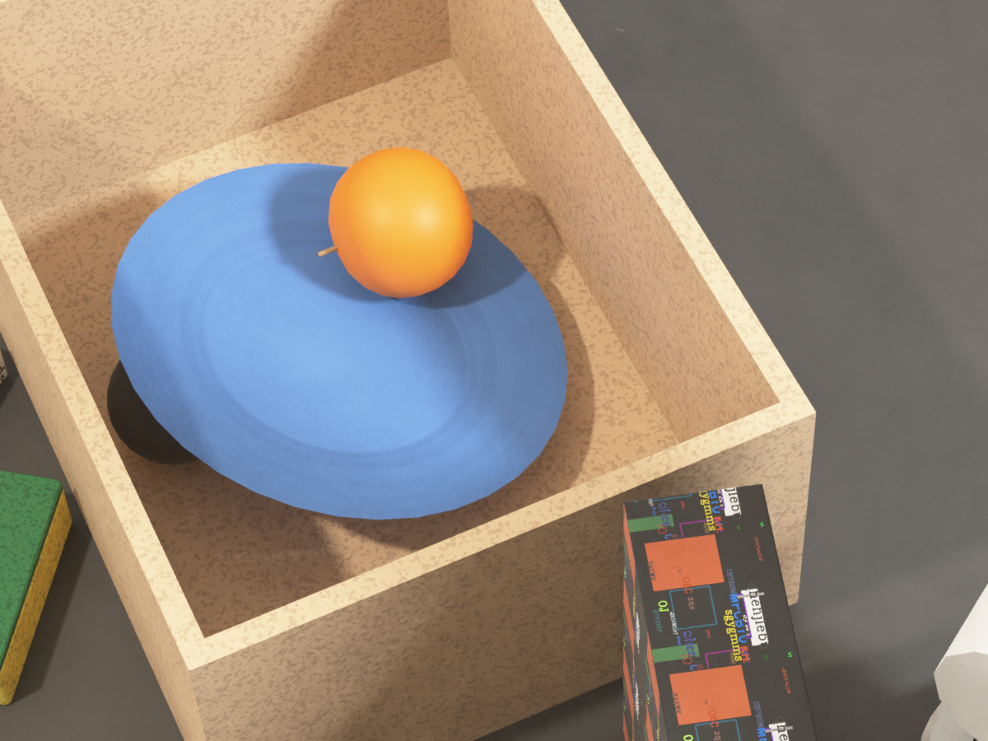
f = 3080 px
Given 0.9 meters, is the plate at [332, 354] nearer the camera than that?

No

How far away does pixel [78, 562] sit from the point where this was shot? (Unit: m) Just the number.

1.53

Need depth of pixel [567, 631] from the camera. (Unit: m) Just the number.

1.43

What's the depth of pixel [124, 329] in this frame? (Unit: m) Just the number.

1.50

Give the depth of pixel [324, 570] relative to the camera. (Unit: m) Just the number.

1.52

